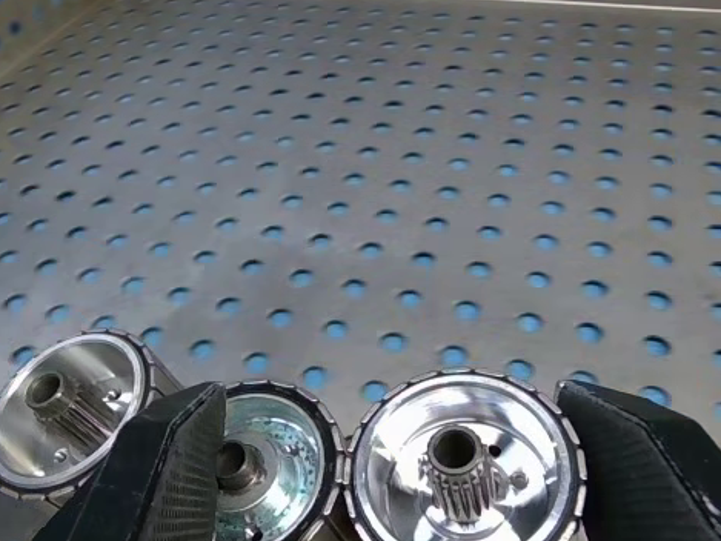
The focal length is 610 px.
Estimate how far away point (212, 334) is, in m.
0.159
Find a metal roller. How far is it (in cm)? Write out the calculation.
Pixel: (466, 475)
Edge pixels: (347, 474), (580, 515)
Apparent size = sqrt((580 - 347)^2 + (515 - 474)^2) = 237 px
Real size: about 3.7 cm
Distance = focal length * real size / apparent size = 610 * 3.7 / 237 = 9.5 cm
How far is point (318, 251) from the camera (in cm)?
17.4
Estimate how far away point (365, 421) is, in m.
0.108
